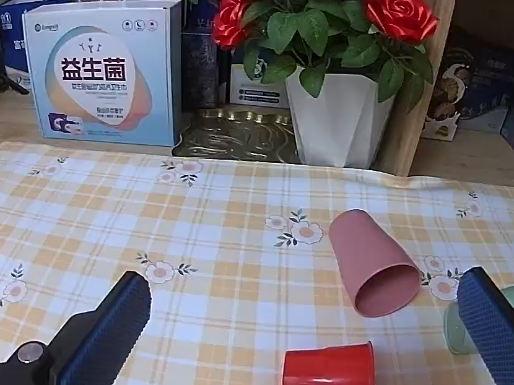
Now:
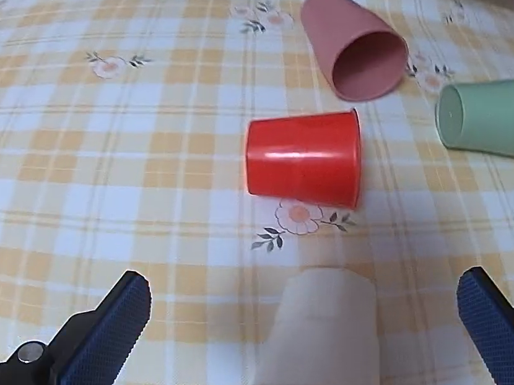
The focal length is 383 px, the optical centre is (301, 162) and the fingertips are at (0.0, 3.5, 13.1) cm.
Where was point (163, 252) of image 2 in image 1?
out of view
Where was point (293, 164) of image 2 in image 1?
out of view
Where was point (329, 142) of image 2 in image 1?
[349, 372]
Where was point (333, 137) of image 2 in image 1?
[353, 368]
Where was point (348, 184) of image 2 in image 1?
out of view
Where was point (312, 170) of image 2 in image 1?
out of view
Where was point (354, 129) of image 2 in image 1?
[371, 360]
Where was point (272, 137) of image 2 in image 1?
[304, 367]
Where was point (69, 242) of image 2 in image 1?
out of view
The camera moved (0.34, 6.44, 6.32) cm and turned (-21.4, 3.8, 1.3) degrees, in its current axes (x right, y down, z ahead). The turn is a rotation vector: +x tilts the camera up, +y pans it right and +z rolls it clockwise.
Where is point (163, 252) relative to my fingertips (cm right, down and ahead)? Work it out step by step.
Match in image 1: out of view, so can't triangulate
Depth by eye ≈ 21.9 cm
Right of the camera ≈ -8.4 cm
Down from the camera ≈ 5.5 cm
From the fingertips = (right, down, depth) − fingertips = (-8.4, 5.5, 21.9) − (0.0, 3.5, 13.1) = (-8.4, 2.0, 8.8) cm
Between the fingers? no
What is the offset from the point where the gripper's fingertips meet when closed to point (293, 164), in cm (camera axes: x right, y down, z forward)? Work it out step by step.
Match in image 1: out of view, so can't triangulate
Depth by eye ≈ 21.7 cm
Right of the camera = (x − centre x) × depth / focal length = (293 − 301) × 21.7 / 383 = -0.5 cm
Down from the camera = (y − centre y) × depth / focal length = (164 − 162) × 21.7 / 383 = 0.1 cm
From the fingertips = (right, down, depth) − fingertips = (-0.5, 0.1, 21.7) − (0.0, 3.5, 13.1) = (-0.5, -3.4, 8.6) cm
Between the fingers? no
